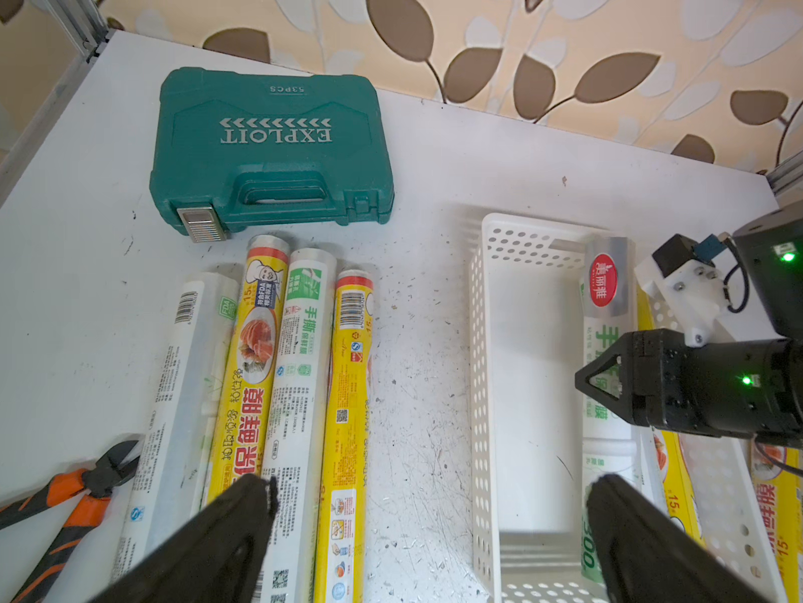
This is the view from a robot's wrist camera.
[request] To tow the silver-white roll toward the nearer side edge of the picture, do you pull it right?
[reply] yes
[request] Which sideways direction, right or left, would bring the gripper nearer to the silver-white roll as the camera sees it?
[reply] right
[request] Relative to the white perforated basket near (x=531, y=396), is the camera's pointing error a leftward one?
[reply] yes
